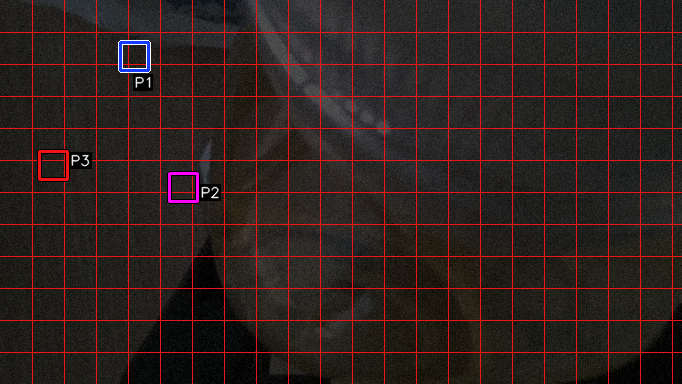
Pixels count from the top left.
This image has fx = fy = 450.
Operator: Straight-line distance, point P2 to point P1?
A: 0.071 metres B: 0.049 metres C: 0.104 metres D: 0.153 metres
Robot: C: 0.104 metres
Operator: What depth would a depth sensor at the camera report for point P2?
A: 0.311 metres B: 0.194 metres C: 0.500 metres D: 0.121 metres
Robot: A: 0.311 metres
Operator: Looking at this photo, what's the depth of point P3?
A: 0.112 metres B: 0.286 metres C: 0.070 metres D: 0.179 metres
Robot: B: 0.286 metres
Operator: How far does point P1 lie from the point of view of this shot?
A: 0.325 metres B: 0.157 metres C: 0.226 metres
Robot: A: 0.325 metres
